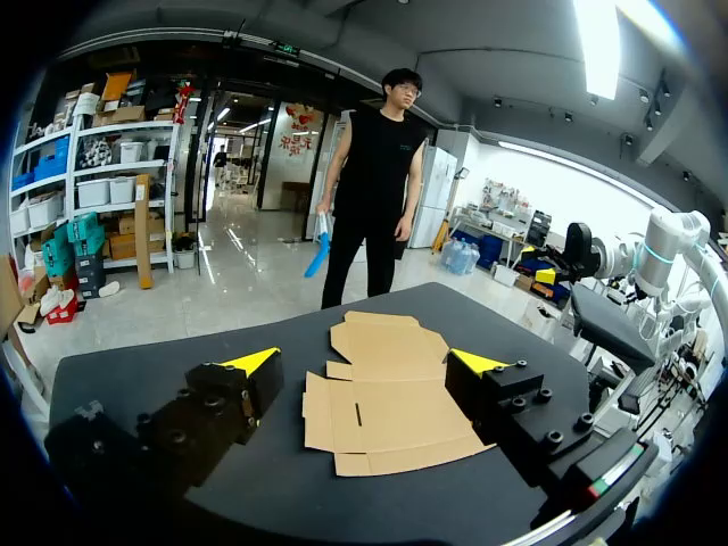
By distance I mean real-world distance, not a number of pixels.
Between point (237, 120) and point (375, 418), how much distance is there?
16.436ft

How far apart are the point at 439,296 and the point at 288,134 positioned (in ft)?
10.70

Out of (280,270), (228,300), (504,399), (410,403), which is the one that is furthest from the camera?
(280,270)

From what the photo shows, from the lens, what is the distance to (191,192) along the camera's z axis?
6.340 feet

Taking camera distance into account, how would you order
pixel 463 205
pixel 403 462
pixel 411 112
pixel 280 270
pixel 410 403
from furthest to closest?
1. pixel 463 205
2. pixel 411 112
3. pixel 280 270
4. pixel 410 403
5. pixel 403 462

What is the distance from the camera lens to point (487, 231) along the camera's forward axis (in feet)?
12.99

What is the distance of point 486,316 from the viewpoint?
686mm

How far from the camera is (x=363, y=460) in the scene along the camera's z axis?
23.4cm

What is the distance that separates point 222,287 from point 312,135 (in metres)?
2.48

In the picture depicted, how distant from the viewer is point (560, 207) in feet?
10.57

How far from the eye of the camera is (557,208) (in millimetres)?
3252

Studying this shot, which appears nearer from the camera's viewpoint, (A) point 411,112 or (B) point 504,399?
(B) point 504,399

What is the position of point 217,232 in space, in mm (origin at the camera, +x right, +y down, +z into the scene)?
(-2148, -502, 2984)

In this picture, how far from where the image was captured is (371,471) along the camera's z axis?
219 mm

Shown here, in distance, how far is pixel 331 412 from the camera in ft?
0.98

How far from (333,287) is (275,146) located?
2.68 m

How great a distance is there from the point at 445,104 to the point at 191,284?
15.862ft

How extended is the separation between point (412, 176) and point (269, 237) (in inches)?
102.99

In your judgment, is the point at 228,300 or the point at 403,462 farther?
the point at 228,300

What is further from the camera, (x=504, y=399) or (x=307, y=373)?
(x=307, y=373)

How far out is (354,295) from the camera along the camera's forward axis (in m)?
2.25

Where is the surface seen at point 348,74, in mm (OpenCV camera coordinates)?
(-250, -2753, 2611)

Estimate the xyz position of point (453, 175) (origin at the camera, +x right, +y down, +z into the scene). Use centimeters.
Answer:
(164.7, -173.2, 410.6)
